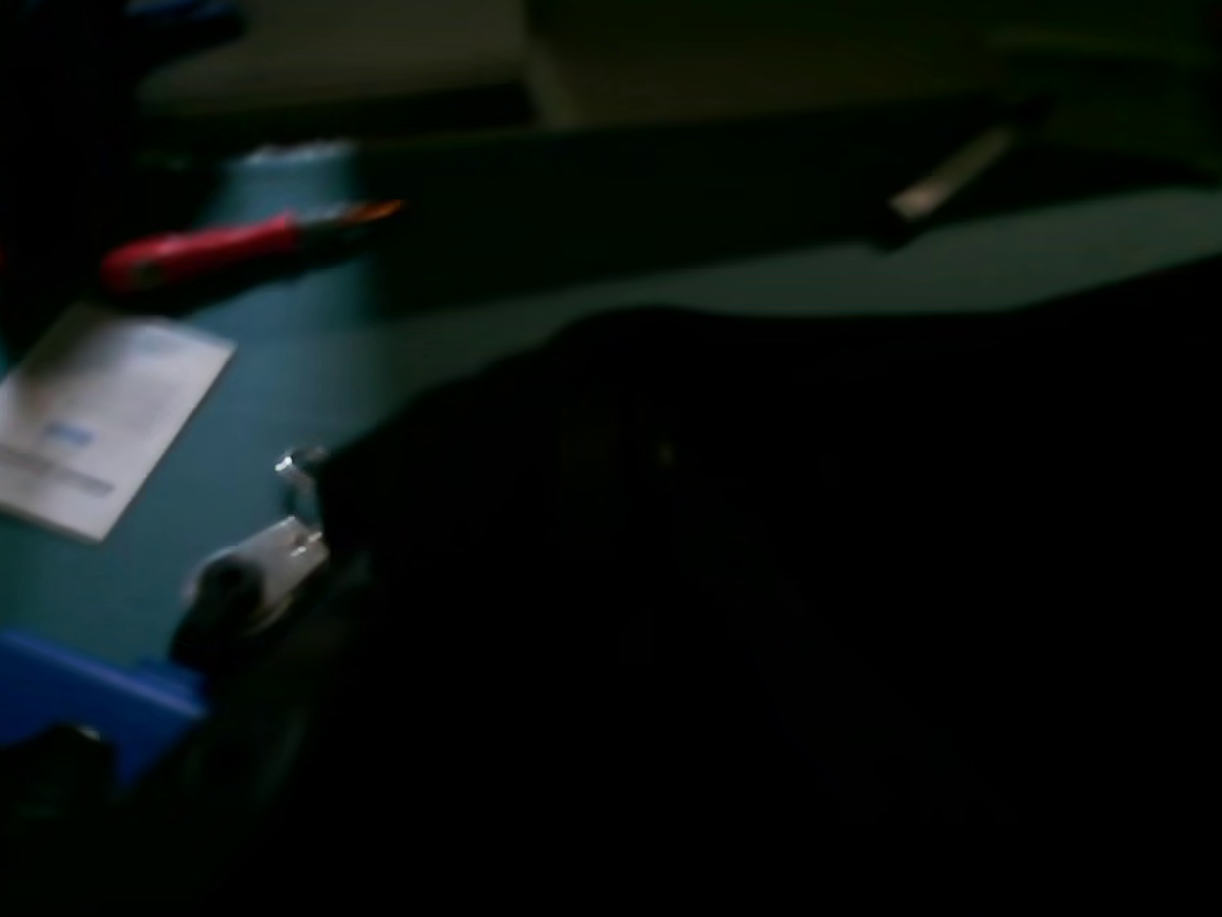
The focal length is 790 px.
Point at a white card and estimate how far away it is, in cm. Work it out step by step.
Pixel: (51, 458)
Edge pixels: (10, 511), (145, 317)
Span in pixels = √((145 - 10)² + (511 - 317)²) = 236 px
True span ≈ 8.7 cm
Distance from the camera = focal length × true span / span in pixels = 790 × 8.7 / 236 = 29.1 cm
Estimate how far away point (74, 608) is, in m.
0.25
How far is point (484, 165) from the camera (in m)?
0.35
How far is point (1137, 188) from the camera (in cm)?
36.9
